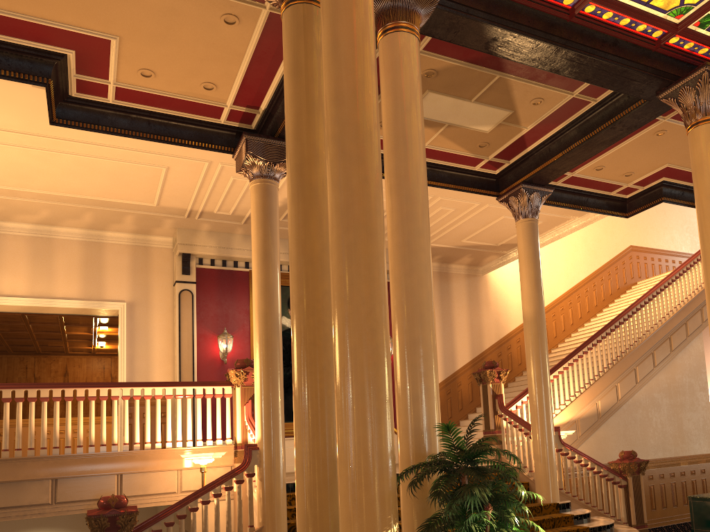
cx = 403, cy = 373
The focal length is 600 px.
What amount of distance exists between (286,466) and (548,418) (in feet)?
18.4

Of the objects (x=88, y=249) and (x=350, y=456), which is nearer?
(x=350, y=456)

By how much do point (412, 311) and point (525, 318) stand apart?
5180mm

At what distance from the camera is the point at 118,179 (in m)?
9.36

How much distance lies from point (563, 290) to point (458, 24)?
1167 centimetres

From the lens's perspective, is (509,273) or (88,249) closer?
(88,249)

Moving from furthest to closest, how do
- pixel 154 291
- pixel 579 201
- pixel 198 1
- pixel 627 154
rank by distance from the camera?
1. pixel 154 291
2. pixel 579 201
3. pixel 627 154
4. pixel 198 1

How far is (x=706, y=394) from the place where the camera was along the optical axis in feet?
43.1

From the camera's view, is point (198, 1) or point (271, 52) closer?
point (198, 1)

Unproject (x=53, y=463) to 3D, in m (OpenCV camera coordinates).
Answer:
(-4.22, 1.10, 7.31)

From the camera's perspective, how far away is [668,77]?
6.91m

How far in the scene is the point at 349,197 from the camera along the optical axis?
361 centimetres

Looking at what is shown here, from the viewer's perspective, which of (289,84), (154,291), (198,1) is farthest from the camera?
(154,291)

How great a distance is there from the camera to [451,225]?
12280mm

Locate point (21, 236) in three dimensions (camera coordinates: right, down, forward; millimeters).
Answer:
(-6874, -2459, 10831)

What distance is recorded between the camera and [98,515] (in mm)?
6253

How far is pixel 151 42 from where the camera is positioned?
6162mm

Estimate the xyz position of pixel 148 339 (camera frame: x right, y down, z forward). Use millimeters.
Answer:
(-4888, -645, 11589)

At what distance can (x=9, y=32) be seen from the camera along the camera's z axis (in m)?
5.90

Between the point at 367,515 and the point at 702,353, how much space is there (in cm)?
1200

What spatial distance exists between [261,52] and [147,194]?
4479mm

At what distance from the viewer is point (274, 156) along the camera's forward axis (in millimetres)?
7567

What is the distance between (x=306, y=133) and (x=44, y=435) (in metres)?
5.28
